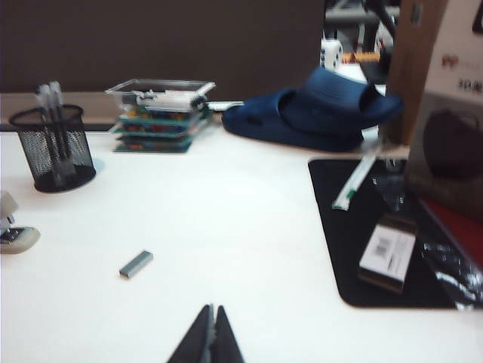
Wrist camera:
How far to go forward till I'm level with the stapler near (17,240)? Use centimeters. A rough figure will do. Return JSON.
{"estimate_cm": 22}
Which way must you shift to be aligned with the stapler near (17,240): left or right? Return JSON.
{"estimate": "left"}
